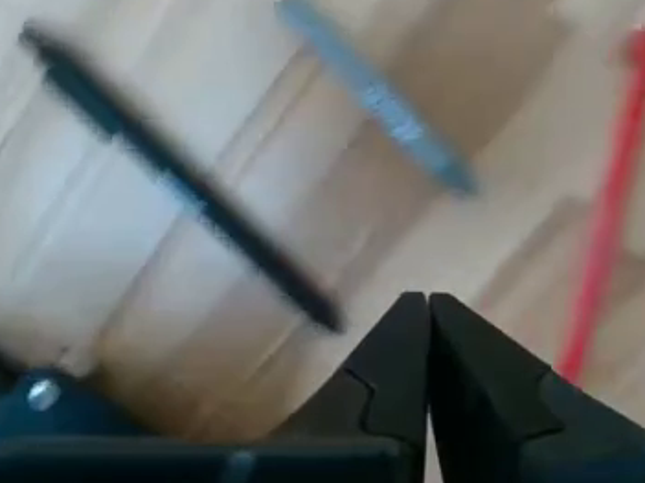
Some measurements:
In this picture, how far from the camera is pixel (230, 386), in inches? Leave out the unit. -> 8.8
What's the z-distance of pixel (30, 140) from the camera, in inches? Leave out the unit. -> 8.2
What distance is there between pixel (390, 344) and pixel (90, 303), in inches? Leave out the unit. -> 6.6
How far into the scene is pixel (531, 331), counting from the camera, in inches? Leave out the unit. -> 8.0
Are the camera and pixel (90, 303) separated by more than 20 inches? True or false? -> False.
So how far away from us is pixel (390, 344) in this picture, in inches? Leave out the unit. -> 3.2
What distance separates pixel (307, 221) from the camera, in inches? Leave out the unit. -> 8.0
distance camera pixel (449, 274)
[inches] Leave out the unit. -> 7.9
